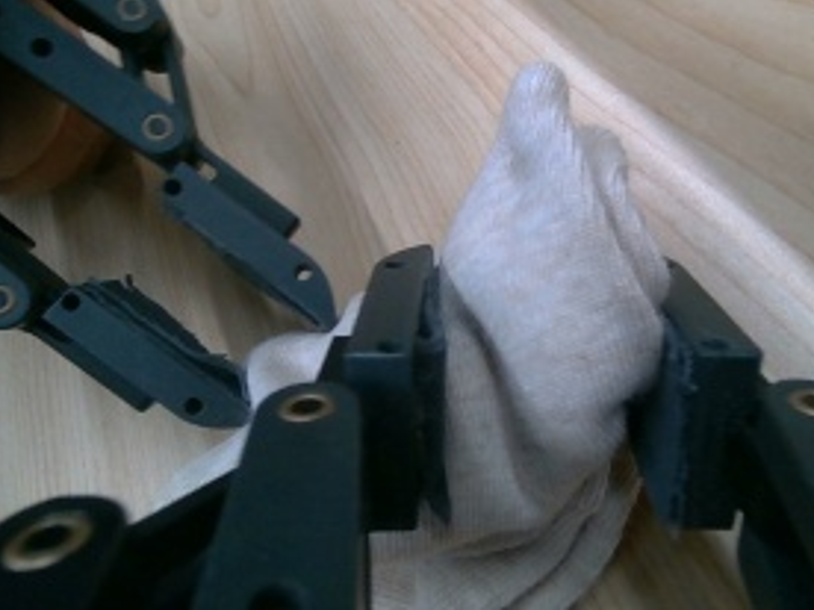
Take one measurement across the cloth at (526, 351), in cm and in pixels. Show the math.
Real size ≈ 2.5 cm
Endpoints: (447, 332), (647, 380)
Size in pixels = sqrt((647 - 447)^2 + (380 - 332)^2) = 206 px
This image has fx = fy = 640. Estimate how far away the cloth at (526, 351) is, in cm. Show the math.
Distance = focal length * real size / size in pixels = 640 * 2.5 / 206 = 7.8 cm
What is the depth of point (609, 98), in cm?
14.0
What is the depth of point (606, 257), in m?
0.077
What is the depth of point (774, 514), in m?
0.062
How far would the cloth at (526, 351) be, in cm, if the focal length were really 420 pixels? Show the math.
Distance = focal length * real size / size in pixels = 420 * 2.5 / 206 = 5.1 cm
